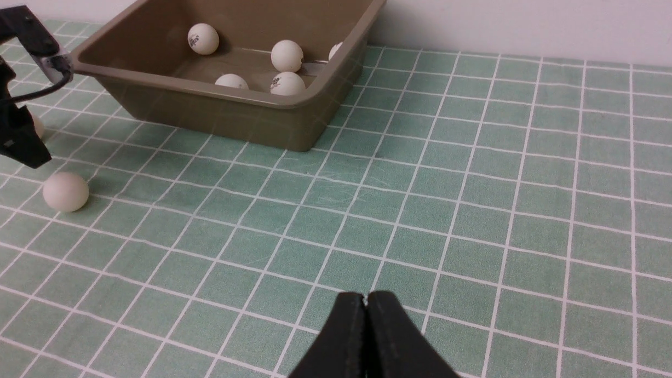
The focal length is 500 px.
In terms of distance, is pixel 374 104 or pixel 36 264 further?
pixel 374 104

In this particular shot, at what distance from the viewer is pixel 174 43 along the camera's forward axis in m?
0.68

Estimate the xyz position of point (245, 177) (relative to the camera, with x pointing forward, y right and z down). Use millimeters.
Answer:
(518, -94, -12)

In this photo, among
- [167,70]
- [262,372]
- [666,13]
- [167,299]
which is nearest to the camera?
[262,372]

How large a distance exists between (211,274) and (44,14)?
67.8 centimetres

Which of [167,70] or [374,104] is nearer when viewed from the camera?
[374,104]

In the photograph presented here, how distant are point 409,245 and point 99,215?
31.1 centimetres

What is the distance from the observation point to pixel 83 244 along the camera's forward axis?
48.2 cm

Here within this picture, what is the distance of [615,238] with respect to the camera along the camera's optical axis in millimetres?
404

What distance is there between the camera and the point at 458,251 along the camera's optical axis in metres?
0.42

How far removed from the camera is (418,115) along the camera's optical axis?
21.79 inches

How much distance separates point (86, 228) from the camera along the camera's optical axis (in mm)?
497

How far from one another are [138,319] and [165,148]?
0.732 feet

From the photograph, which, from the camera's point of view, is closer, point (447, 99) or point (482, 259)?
point (482, 259)

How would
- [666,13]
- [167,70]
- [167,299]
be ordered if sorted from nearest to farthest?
[167,299] < [666,13] < [167,70]

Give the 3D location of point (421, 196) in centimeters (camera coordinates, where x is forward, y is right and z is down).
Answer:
(46.7, 8.1, 0.7)

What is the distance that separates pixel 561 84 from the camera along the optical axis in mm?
559

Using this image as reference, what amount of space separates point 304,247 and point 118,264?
0.17 m

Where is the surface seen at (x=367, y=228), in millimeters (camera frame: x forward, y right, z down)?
(448, 29, 36)

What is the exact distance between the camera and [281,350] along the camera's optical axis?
0.37 metres

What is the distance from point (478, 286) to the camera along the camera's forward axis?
39.0 centimetres

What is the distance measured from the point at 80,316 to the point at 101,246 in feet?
0.25

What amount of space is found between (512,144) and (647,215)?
138 millimetres
